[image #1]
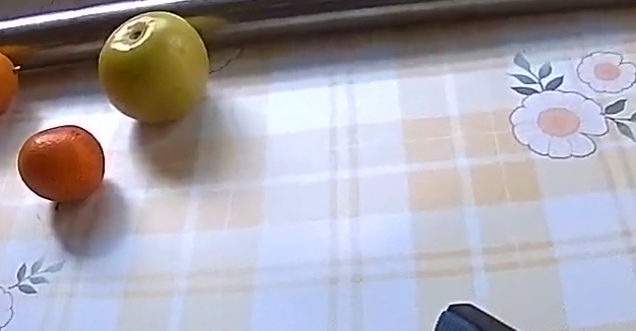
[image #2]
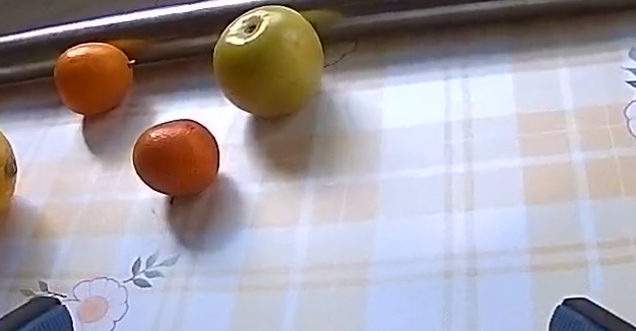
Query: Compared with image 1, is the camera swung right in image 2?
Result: no
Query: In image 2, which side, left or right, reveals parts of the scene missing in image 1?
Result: left
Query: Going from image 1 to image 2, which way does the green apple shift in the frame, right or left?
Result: right
